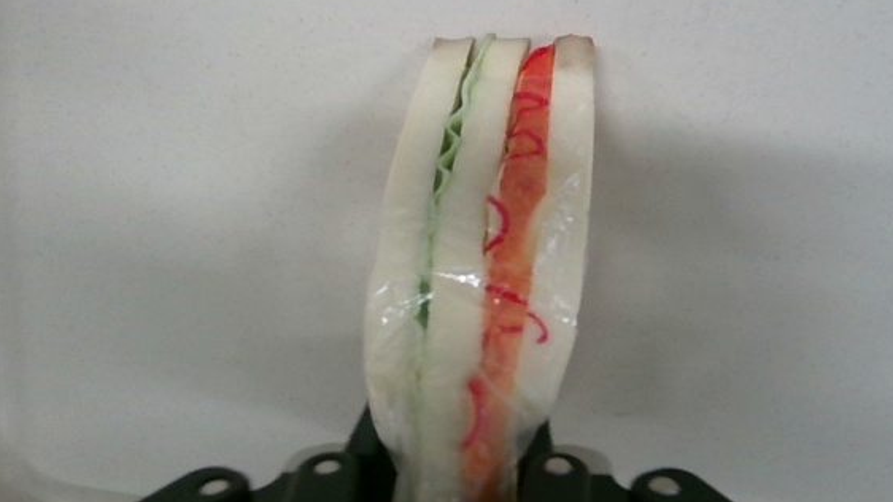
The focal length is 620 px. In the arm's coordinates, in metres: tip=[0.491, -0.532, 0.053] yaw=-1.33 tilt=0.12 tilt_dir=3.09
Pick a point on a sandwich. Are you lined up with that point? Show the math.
Sandwich: pixel (480, 289)
Where the gripper would land: (462, 416)
Offset right in the picture ≈ 0.008 m
Offset up in the picture ≈ 0.048 m
Picture right, in the arm's axes = (cos(yaw), sin(yaw)) = (cos(-1.33), sin(-1.33)) = (0.238, -0.971)
Picture up, in the arm's axes = (-sin(yaw), cos(yaw)) = (0.971, 0.238)
Move = offset right × picture right + offset up × picture up = 0.008 × (0.238, -0.971) + 0.048 × (0.971, 0.238) = (0.049, 0.004) m
Goal = tip + move = (0.491, -0.532) + (0.049, 0.004) = (0.540, -0.528) m
Distance to move = √(0.049² + 0.004²) = 0.049 m
Lined up (within 0.02 m)? 0.049 ≥ 0.02, so no
